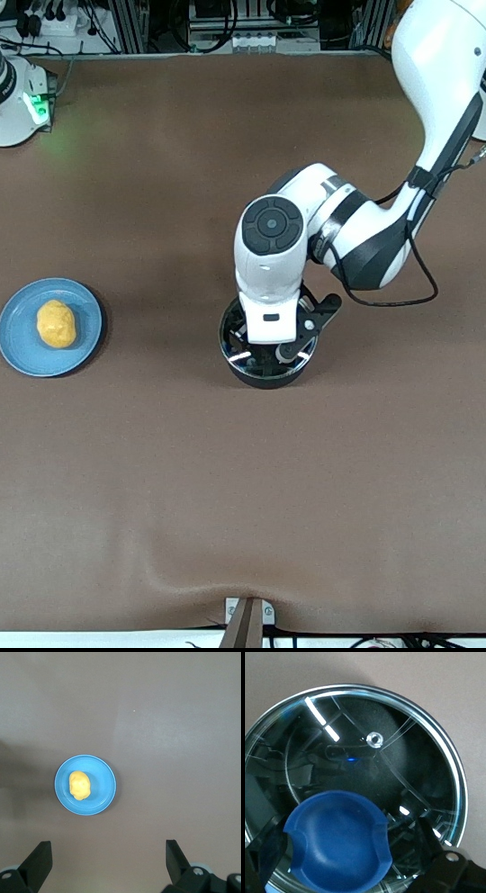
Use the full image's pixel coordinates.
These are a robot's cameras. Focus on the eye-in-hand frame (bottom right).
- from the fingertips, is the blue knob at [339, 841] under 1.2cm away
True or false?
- false
